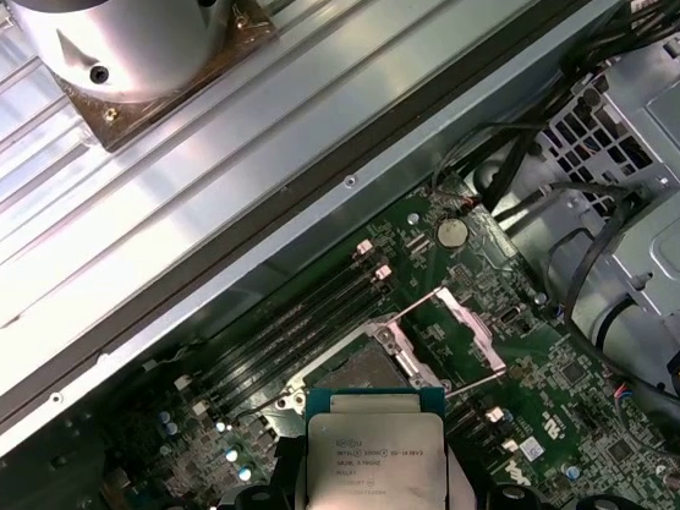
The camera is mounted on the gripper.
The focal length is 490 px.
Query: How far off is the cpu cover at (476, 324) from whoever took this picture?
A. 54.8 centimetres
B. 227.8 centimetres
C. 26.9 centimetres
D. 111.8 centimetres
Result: C
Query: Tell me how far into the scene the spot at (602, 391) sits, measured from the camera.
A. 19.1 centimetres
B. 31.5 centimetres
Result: B
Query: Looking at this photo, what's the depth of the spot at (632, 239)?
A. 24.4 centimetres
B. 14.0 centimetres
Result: A
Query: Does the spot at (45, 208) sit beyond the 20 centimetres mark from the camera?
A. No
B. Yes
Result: B
